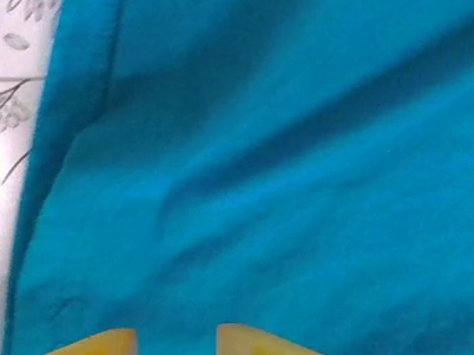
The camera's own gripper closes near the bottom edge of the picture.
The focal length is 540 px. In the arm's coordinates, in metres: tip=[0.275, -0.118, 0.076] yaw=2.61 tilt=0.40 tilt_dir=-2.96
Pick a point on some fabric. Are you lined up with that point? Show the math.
Fabric: at (321, 127)
Going straight down, the gripper lands at: (109, 241)
Offset right in the picture ≈ 0.064 m
Offset up in the picture ≈ 0.029 m
Picture right, in the arm's axes = (cos(yaw), sin(yaw)) = (cos(2.61), sin(2.61)) = (-0.862, 0.507)
Picture up, in the arm's axes = (-sin(yaw), cos(yaw)) = (-0.507, -0.862)
Move = offset right · picture right + offset up · picture up = 0.064 · (-0.862, 0.507) + 0.029 · (-0.507, -0.862) = (-0.070, 0.007) m
Goal = tip + move = (0.275, -0.118) + (-0.070, 0.007) = (0.205, -0.111) m
Length of the move = √((-0.070)² + 0.007²) = 0.070 m
Lined up (within 0.02 m)? 0.070 ≥ 0.02, so no
